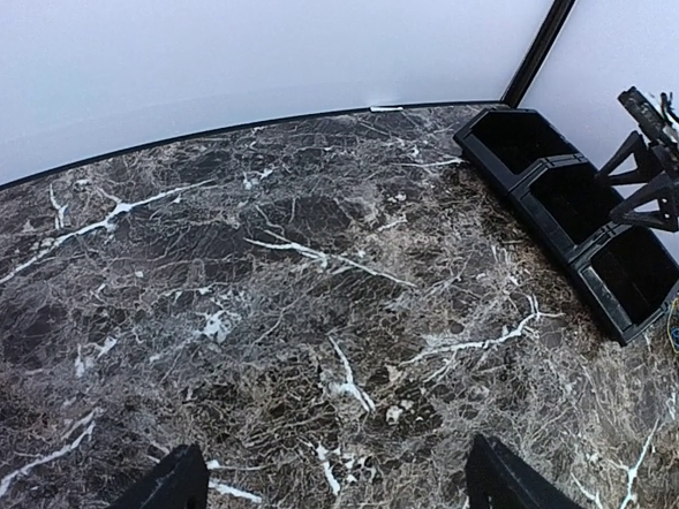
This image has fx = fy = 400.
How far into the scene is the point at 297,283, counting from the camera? 35.1 centimetres
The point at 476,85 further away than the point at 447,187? Yes
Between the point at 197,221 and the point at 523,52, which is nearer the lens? The point at 197,221
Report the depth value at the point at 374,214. 43.0 centimetres
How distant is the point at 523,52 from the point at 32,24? 84.4 centimetres
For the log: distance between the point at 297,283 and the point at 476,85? 60.8 centimetres
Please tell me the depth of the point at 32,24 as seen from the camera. 25.3 centimetres
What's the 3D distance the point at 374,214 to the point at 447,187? 13.2 centimetres
